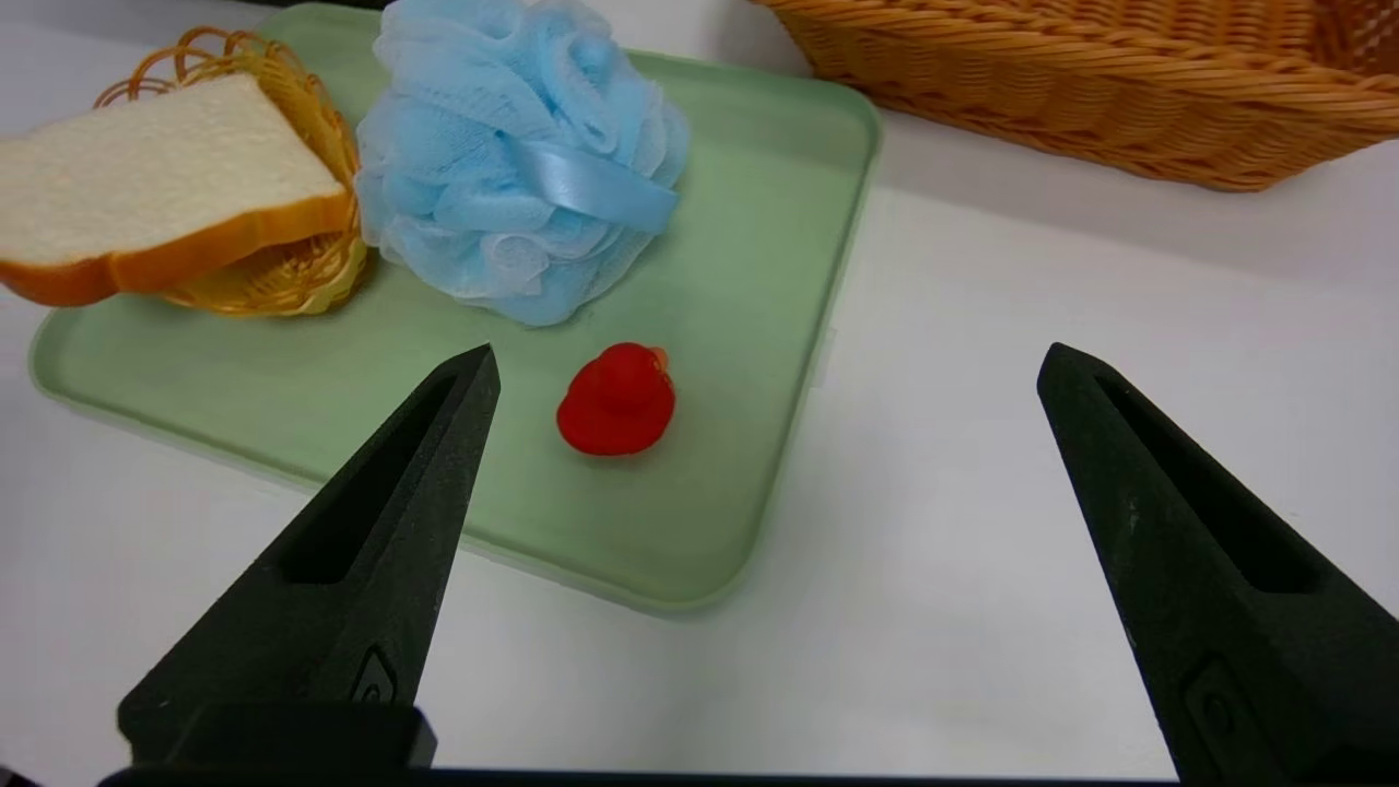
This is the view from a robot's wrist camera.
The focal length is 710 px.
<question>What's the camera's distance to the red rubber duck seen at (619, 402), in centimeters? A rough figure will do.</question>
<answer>Roughly 28 centimeters.</answer>
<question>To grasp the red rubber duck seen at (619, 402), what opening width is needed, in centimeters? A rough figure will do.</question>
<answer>Roughly 5 centimeters.</answer>
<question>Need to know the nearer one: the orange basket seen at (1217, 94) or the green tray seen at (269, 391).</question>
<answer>The orange basket.</answer>
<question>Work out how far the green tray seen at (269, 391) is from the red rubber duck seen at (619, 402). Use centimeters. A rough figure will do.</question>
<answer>Roughly 18 centimeters.</answer>
